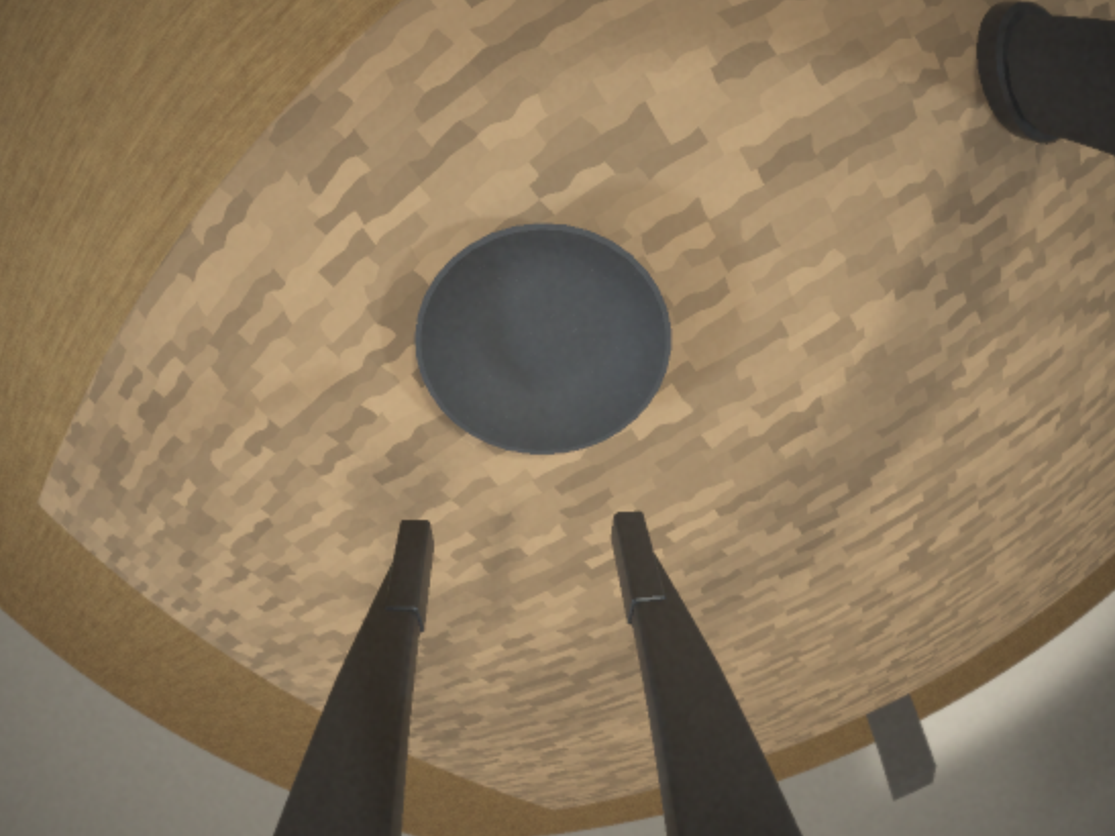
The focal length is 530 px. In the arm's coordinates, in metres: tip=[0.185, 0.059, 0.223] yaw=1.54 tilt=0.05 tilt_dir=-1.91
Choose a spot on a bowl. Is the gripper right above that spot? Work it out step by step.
Bowl: at (543, 339)
Spot straight below the gripper: (528, 326)
Error right in the picture ≈ 0.008 m
Error up in the picture ≈ -0.008 m
Picture right, in the arm's axes = (cos(yaw), sin(yaw)) = (cos(1.54), sin(1.54)) = (0.031, 1.000)
Picture up, in the arm's axes = (-sin(yaw), cos(yaw)) = (-1.000, 0.031)
Move = error right · picture right + error up · picture up = 0.008 · (0.031, 1.000) + (-0.008) · (-1.000, 0.031) = (0.008, 0.008) m
Goal = tip + move = (0.185, 0.059) + (0.008, 0.008) = (0.193, 0.067) m
Distance to move = √(0.008² + 0.008²) = 0.011 m
Lined up (within 0.02 m)? 0.011 < 0.02, so yes
